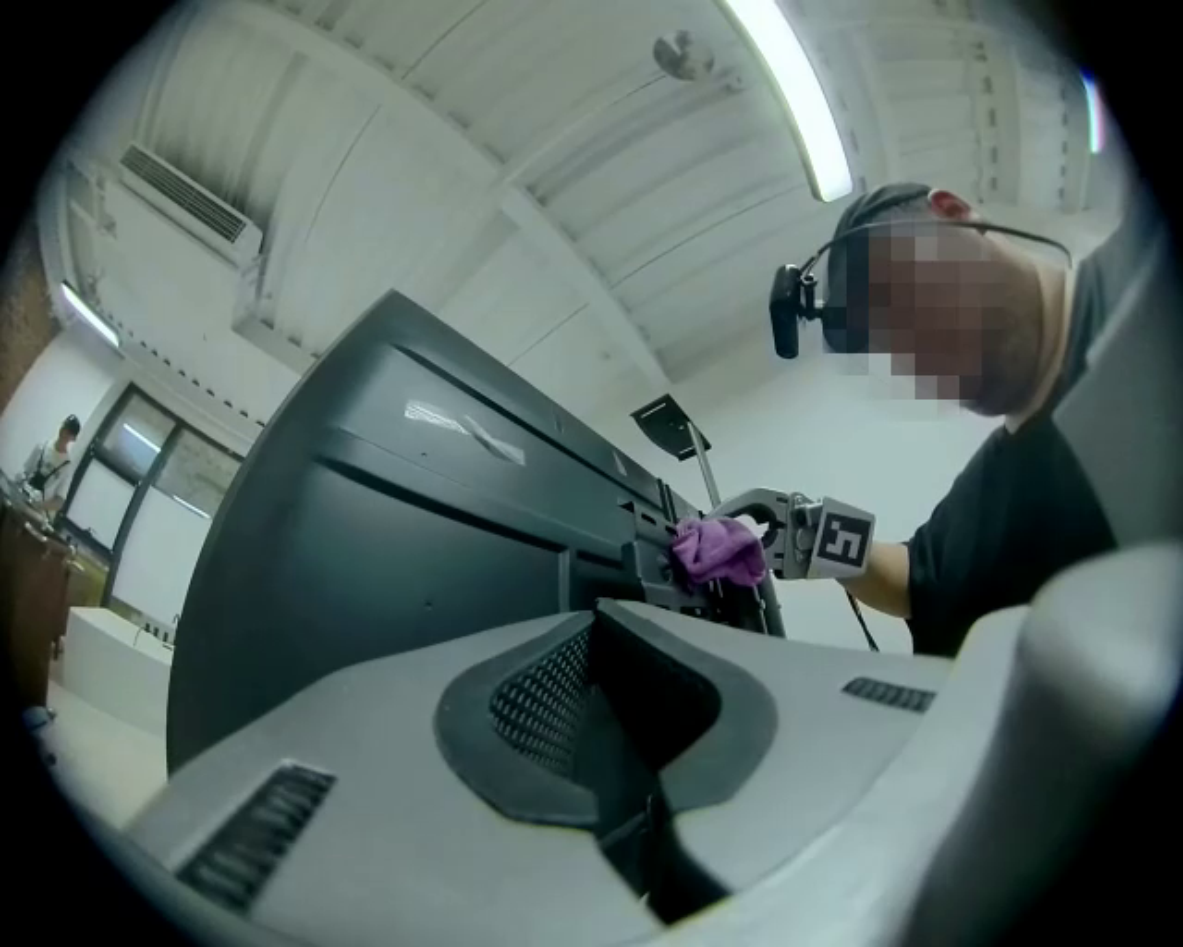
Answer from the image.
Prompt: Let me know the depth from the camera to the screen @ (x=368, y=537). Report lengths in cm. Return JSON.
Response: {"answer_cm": 15.8}

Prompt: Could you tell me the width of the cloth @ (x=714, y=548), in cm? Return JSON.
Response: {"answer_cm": 6.6}

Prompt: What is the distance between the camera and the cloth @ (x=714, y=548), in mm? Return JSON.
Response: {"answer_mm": 283}

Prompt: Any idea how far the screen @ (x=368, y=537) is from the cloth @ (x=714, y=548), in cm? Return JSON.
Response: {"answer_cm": 31.3}

